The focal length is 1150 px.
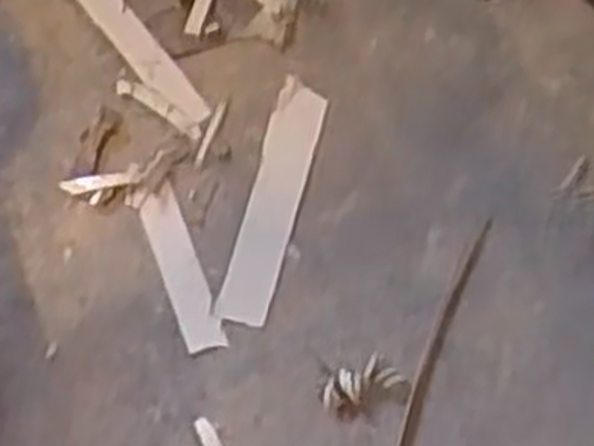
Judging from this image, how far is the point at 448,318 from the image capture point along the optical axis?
555 millimetres

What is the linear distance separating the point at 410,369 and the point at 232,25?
195 millimetres

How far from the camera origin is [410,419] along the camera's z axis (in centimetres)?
53.7

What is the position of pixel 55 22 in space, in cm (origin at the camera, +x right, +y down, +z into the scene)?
(-12.3, -10.2, 58.1)

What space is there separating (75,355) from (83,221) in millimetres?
65

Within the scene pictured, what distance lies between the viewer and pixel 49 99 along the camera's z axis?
57.2cm

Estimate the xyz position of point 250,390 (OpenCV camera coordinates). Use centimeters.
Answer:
(-2.2, 7.8, 53.7)

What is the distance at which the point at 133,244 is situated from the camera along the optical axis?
1.823 ft

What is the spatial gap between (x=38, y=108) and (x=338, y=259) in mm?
168

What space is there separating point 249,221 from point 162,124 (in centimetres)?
6.9

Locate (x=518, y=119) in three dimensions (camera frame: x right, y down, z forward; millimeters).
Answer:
(111, -52, 577)

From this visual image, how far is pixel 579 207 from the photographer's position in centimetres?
56.3

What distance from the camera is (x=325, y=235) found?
1.830 feet

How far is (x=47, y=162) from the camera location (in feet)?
1.85

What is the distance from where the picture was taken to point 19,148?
568 mm

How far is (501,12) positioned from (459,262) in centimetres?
13.4

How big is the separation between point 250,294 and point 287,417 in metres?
0.06

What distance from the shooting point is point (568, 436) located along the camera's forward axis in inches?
21.14
